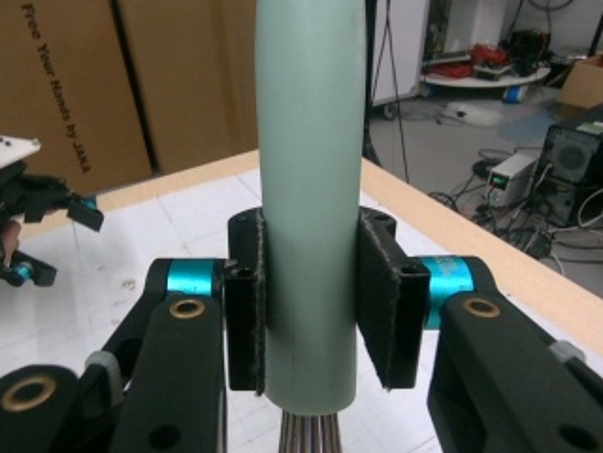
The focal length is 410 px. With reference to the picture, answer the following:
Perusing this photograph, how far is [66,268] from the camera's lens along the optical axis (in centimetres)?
47.5

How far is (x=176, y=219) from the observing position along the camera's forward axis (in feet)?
1.825

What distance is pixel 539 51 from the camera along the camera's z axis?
2927mm

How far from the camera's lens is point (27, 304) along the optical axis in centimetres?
42.7

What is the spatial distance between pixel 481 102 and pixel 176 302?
10.273ft

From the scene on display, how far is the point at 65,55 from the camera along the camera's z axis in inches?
68.04

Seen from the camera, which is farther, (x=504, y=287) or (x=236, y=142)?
(x=236, y=142)

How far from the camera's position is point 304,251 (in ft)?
0.298

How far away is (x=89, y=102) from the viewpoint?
1.861 m

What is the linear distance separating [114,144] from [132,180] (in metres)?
0.219

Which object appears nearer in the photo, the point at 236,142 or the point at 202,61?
the point at 202,61

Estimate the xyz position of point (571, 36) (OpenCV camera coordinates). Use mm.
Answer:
(1899, -1338, 3050)

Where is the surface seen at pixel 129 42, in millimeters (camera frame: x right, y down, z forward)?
(-777, -828, 1775)

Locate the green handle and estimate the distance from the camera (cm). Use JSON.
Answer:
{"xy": [308, 189], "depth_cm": 8.8}

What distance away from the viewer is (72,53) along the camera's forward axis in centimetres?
174.1

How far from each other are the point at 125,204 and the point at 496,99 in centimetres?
286.5

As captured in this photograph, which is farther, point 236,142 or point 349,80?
point 236,142

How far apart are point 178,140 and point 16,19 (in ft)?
2.724
